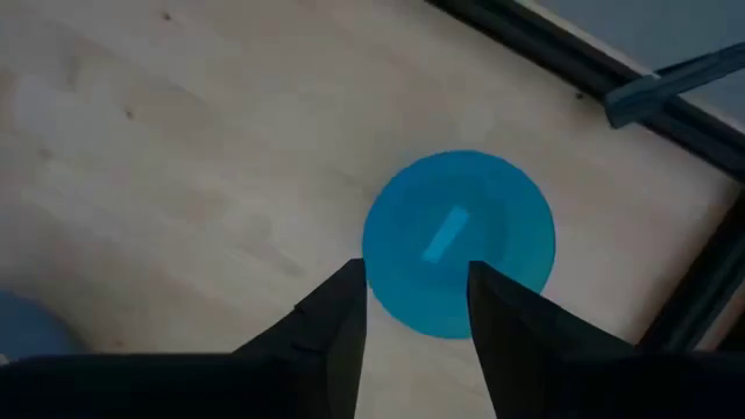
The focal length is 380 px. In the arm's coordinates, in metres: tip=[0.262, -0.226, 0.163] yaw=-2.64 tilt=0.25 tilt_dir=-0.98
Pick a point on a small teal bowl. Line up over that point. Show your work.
Small teal bowl: at (459, 242)
Where the gripper would land: (393, 212)
Offset right in the picture ≈ 0.047 m
Offset up in the picture ≈ -0.024 m
Picture right, in the arm's axes = (cos(yaw), sin(yaw)) = (cos(-2.64), sin(-2.64)) = (-0.877, -0.481)
Picture up, in the arm's axes = (-sin(yaw), cos(yaw)) = (0.481, -0.877)
Move = offset right * picture right + offset up * picture up = 0.047 * (-0.877, -0.481) + (-0.024) * (0.481, -0.877) = (-0.053, -0.002) m
New position = tip + move = (0.262, -0.226) + (-0.053, -0.002) = (0.209, -0.228) m
Length of the move = sqrt((-0.053)^2 + (-0.002)^2) = 0.053 m
Lined up before the move (within 0.02 m)? 0.053 >= 0.02, so no
